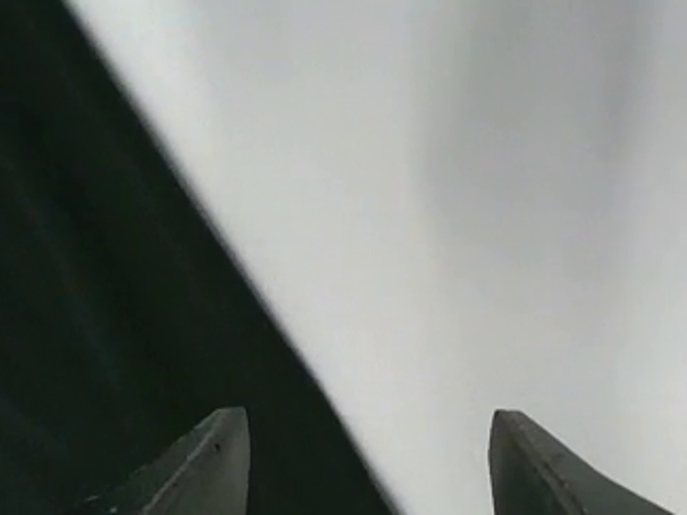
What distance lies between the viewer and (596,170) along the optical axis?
204 mm

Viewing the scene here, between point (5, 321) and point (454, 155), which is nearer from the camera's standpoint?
point (454, 155)

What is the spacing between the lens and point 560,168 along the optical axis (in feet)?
0.679

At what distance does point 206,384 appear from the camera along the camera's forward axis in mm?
276

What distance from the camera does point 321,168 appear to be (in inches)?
9.12

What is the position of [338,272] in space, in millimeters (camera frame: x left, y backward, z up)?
(1, -241, -5)

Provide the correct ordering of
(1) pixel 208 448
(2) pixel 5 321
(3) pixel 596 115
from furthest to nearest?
(2) pixel 5 321 > (3) pixel 596 115 > (1) pixel 208 448

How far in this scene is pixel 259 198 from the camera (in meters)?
0.243

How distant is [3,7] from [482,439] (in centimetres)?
19.4

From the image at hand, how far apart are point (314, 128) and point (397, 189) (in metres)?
0.028

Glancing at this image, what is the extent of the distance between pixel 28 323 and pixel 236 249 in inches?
3.83

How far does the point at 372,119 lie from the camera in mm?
221

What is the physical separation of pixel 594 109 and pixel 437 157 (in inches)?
1.62

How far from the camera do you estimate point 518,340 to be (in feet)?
0.745

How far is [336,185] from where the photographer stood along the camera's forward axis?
0.232 meters

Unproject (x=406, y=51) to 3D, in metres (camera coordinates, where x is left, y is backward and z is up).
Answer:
(-0.016, -0.212, 0.051)

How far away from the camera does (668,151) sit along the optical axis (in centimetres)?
19.6

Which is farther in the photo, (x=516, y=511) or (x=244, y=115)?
(x=244, y=115)

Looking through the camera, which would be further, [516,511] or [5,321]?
[5,321]

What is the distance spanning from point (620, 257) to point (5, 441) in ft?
0.823

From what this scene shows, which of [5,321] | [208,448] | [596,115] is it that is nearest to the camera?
[208,448]

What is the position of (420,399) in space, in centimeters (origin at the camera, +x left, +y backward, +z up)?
(-2.4, -24.7, -4.3)
